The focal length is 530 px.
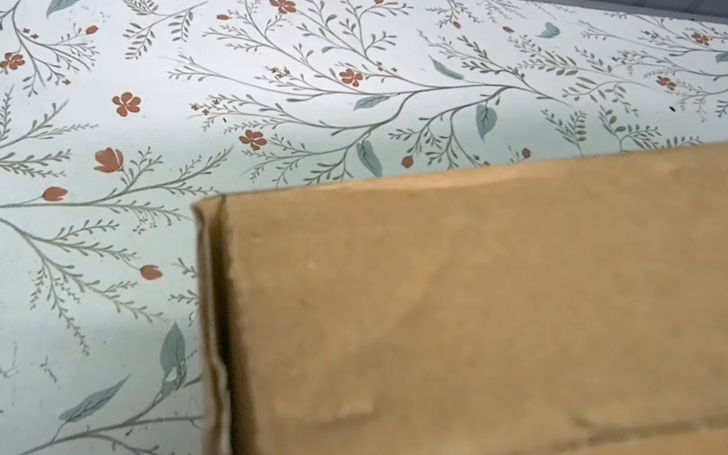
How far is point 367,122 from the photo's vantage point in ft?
1.082

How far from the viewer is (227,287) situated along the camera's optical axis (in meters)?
0.077

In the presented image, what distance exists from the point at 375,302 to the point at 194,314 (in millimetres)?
166

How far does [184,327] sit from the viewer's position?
0.220 meters

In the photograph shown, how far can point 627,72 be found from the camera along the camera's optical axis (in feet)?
1.494

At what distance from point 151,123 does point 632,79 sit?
363 mm

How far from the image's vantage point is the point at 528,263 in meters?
0.093

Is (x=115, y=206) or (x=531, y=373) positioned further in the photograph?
(x=115, y=206)

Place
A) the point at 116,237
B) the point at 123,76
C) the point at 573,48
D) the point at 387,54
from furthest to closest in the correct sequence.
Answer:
1. the point at 573,48
2. the point at 387,54
3. the point at 123,76
4. the point at 116,237

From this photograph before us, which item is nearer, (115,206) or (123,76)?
(115,206)

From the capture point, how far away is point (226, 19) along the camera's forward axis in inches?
13.19

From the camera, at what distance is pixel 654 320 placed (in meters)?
0.092

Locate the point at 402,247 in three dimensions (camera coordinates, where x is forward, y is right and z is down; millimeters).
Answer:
(88, 5, 3)

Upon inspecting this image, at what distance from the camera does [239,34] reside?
332mm

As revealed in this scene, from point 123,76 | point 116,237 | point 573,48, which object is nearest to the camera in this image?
point 116,237

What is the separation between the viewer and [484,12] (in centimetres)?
44.1

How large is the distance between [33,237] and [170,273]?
65 mm

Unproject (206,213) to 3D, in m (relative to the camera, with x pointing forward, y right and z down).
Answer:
(0.086, -0.027, -0.002)

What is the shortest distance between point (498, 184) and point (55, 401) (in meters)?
0.179

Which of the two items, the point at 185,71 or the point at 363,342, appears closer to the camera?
the point at 363,342

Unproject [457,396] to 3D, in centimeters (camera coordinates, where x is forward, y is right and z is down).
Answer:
(7.4, 1.1, 2.0)

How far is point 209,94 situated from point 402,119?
121 millimetres

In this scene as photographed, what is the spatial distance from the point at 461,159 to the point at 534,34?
16.5 cm
